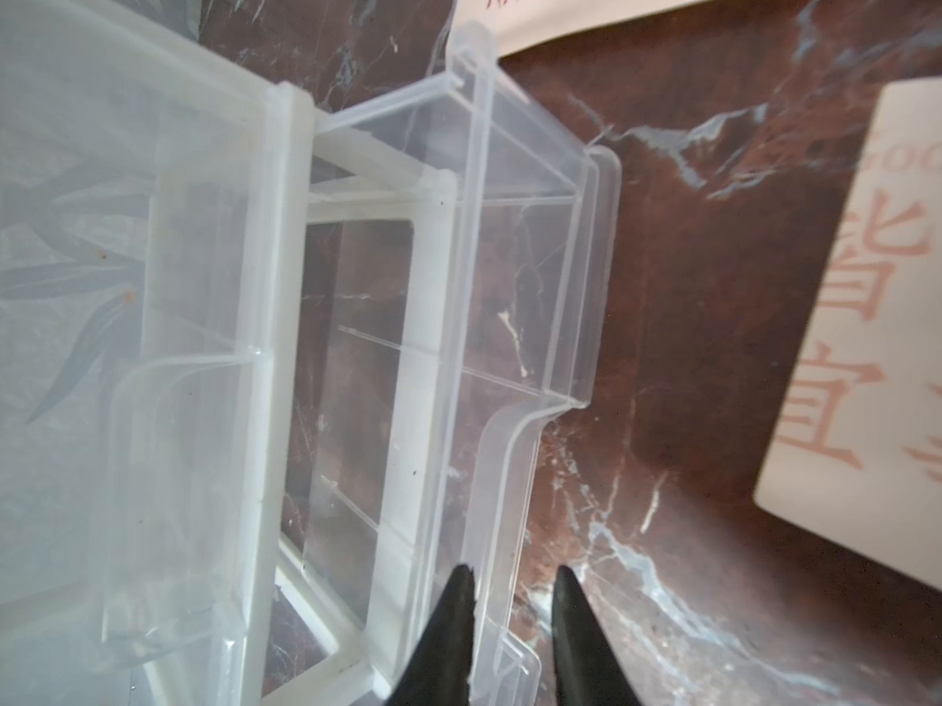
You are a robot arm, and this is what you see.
Lining up the fingers on the card seen at column 935, row 336 means moving them nine centimetres right and five centimetres up.
